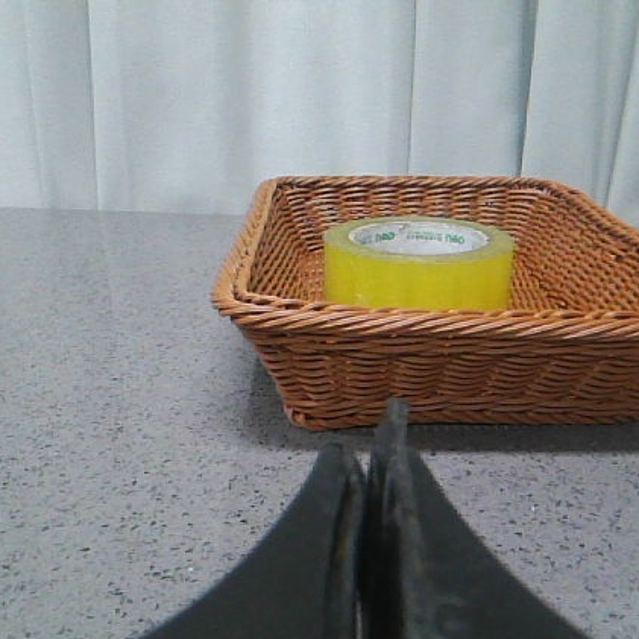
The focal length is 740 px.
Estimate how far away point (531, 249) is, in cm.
57.7
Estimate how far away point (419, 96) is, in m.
0.737
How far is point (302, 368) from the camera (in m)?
0.314
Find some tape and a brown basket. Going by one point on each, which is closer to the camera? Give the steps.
Tape: at (418, 263), depth: about 38.6 cm
Brown basket: at (495, 355), depth: about 30.8 cm
Compare the depths: 30.8 < 38.6
Closer: brown basket
